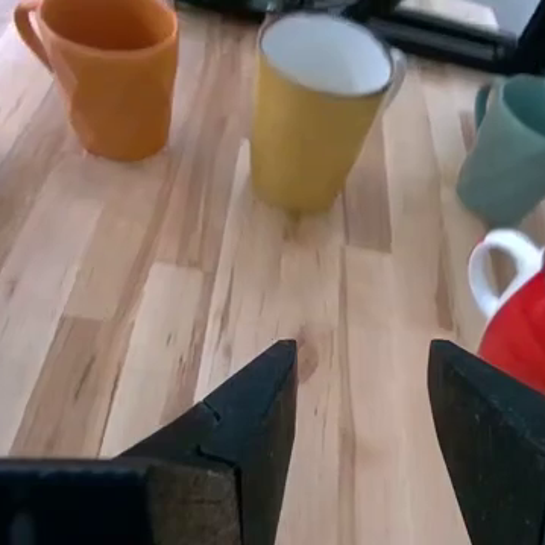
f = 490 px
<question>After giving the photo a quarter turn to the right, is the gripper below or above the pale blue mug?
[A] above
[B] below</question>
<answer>[A] above</answer>
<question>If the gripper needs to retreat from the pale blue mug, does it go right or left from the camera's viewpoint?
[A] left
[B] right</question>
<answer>[A] left</answer>
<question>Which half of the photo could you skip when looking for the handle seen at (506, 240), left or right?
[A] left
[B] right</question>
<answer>[A] left</answer>
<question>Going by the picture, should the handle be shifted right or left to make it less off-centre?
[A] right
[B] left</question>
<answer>[B] left</answer>
